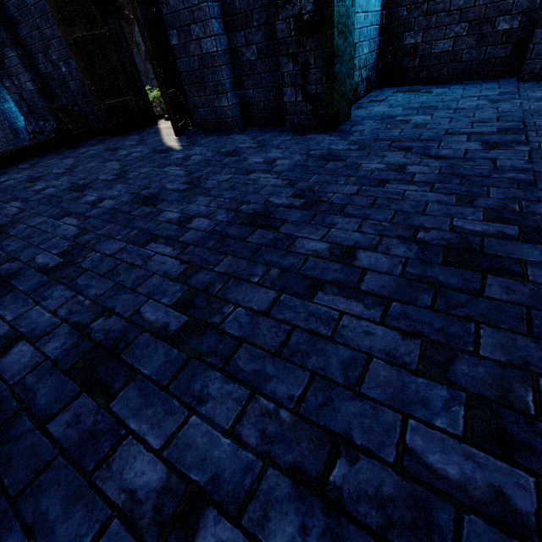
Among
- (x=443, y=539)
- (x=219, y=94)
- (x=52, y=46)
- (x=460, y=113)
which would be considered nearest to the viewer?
(x=443, y=539)

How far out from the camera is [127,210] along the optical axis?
2.88 meters

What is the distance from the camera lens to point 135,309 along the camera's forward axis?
1.66 metres

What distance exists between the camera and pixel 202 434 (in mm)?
1052

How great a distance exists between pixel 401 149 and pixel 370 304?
8.39ft

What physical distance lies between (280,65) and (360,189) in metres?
2.73

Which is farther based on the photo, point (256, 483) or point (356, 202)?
point (356, 202)

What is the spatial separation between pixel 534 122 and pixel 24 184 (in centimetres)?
706

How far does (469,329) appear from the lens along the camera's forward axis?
48.2 inches

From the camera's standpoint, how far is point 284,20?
3521 mm

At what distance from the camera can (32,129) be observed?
8.42m

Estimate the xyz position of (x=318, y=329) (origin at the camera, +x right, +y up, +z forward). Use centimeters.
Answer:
(23, -29, 135)

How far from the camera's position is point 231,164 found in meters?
3.54

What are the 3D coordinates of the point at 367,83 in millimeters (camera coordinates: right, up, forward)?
(2010, 3888, 5617)

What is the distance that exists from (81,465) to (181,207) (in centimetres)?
219

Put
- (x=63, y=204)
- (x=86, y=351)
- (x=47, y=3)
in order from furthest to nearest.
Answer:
1. (x=47, y=3)
2. (x=63, y=204)
3. (x=86, y=351)

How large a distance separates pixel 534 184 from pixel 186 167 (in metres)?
3.69

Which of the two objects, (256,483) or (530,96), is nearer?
(256,483)

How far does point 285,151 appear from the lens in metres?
3.64

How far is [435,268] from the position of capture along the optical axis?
155 centimetres

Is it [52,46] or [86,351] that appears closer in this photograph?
[86,351]

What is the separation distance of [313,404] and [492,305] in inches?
39.2

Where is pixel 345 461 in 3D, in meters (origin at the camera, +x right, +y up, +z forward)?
(0.25, -0.65, 0.92)
